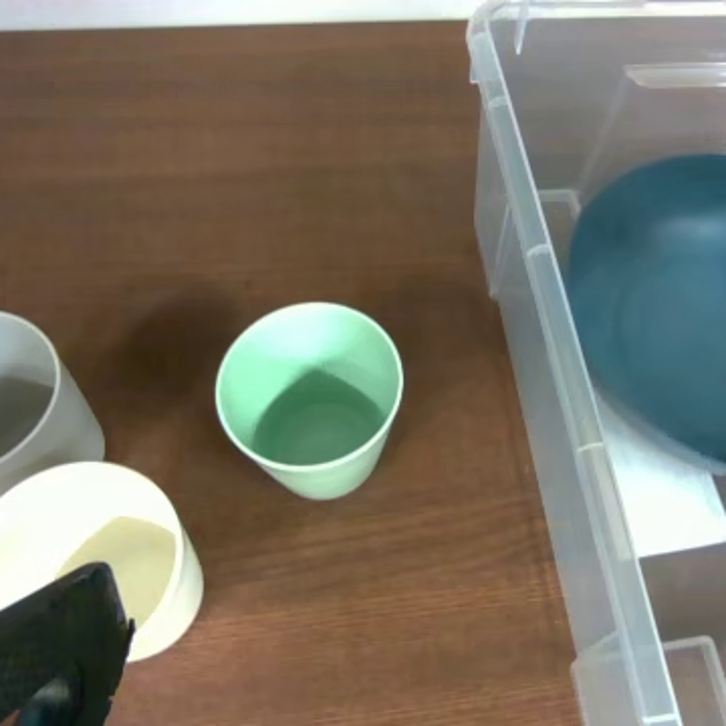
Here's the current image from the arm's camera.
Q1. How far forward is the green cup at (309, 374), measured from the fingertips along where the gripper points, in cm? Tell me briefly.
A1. Something like 22.6 centimeters.

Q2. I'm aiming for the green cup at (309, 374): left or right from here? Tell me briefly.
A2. Left, no doubt.

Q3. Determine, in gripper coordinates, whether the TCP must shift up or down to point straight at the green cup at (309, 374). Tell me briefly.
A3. Move the gripper down.

